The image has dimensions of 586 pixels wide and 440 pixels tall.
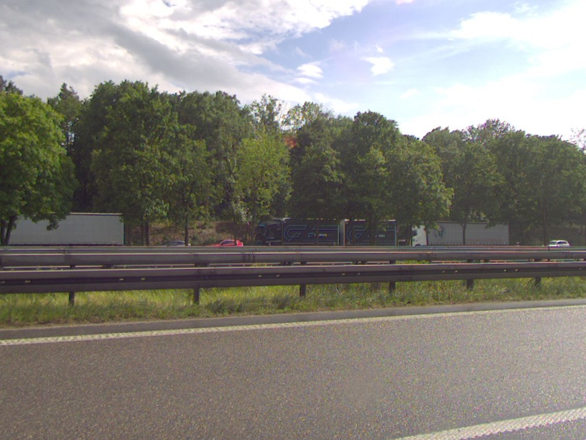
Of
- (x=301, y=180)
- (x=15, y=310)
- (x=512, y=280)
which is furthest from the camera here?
(x=301, y=180)

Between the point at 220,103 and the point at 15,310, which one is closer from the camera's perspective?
the point at 15,310

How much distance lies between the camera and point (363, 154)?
47621 mm

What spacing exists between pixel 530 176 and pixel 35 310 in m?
64.2

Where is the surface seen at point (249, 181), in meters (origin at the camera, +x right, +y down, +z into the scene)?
(-3.29, -2.67, 40.77)

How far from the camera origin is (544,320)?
28.8 feet

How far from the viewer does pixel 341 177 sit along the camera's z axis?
161ft

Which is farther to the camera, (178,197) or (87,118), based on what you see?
(87,118)

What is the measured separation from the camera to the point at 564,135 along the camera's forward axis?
199 ft

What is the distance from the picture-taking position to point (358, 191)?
4848 cm

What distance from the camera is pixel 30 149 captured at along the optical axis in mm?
31843

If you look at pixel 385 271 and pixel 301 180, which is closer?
pixel 385 271

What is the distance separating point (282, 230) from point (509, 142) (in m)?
25.2

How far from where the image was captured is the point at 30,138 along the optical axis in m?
31.2

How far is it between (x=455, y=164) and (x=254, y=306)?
5239cm

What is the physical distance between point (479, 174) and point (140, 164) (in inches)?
1295

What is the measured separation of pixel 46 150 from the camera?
32316 millimetres

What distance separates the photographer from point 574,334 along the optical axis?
310 inches

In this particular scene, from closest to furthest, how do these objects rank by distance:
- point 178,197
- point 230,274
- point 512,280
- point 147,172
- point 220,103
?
point 230,274
point 512,280
point 147,172
point 178,197
point 220,103

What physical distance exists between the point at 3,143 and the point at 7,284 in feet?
86.9

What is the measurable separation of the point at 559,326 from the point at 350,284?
3.79 meters

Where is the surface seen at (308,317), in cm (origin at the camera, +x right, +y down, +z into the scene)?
(24, 156, 949)

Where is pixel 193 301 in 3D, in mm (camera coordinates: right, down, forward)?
(-1582, 1242, 8699)
